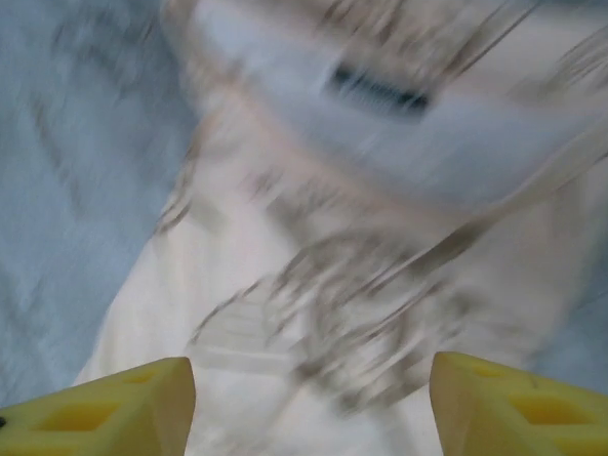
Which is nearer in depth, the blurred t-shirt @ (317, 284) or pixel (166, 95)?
I'd say the blurred t-shirt @ (317, 284).
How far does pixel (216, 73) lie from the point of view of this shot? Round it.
21 cm from the camera.
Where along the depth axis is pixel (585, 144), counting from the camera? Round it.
Looks like 18 cm.
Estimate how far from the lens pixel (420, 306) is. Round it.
Roughly 19 cm.
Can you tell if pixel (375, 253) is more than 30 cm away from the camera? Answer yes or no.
no
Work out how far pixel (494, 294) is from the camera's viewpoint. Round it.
Depth: 18 cm.
